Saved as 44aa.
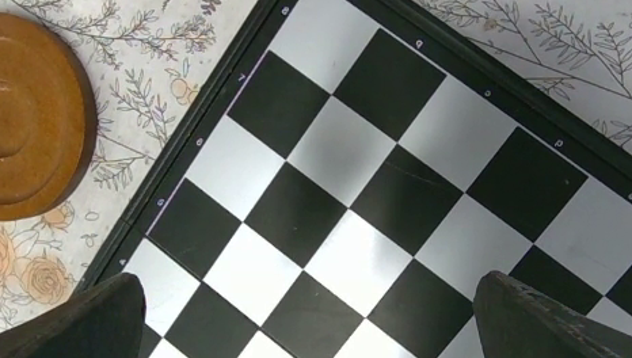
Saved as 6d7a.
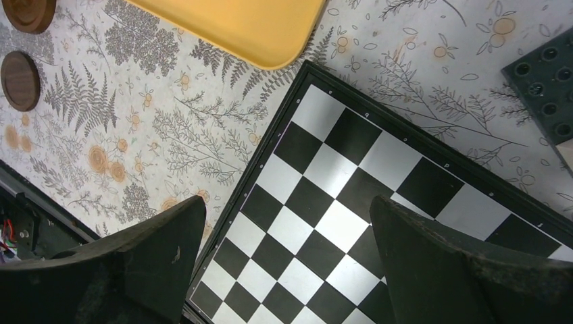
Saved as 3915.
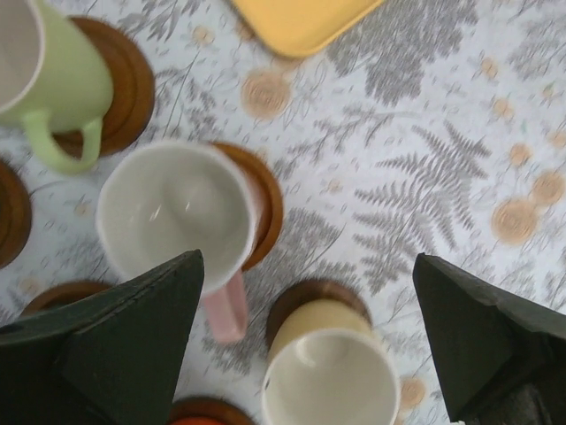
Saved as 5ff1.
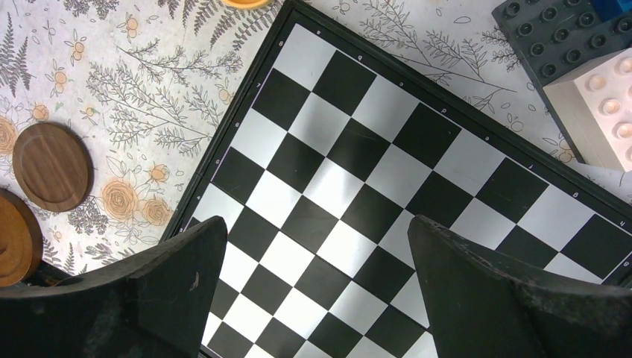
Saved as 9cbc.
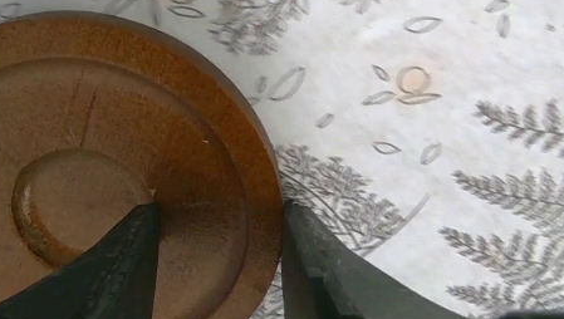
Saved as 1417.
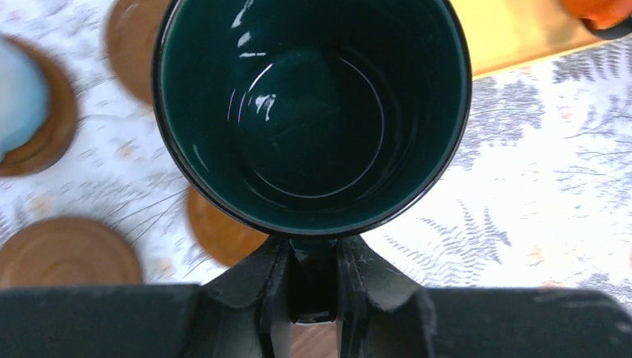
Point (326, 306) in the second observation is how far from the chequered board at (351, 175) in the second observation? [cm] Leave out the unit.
12.9

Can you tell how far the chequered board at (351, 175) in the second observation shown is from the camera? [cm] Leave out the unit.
24.7

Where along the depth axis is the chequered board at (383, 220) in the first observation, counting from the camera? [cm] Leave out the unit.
25.9

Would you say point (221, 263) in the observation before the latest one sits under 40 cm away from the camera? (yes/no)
yes

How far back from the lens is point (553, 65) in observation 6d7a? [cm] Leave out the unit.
19.2

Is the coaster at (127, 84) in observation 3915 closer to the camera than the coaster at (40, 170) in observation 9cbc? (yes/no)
no

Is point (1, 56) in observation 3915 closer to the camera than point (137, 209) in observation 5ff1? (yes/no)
yes

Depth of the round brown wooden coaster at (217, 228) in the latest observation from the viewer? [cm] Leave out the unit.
28.5

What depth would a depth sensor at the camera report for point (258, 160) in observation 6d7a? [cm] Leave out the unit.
28.0

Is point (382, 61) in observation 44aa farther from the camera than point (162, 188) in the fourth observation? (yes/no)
no

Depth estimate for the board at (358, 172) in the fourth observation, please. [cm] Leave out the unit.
24.7

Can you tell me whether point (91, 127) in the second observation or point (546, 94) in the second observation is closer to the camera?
point (546, 94) in the second observation

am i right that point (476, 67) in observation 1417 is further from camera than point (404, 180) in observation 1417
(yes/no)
yes

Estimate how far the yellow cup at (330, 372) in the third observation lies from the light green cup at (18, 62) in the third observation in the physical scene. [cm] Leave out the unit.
31.5

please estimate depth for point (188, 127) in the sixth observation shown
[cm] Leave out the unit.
11.1

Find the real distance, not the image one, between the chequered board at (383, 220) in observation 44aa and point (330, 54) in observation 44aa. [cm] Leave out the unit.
7.6

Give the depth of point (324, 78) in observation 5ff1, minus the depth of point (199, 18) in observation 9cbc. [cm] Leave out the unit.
10.7

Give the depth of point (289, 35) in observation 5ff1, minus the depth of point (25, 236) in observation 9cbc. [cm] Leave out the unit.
9.6

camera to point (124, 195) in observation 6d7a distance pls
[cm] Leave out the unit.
39.5

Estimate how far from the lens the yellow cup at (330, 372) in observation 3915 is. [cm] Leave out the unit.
31.4

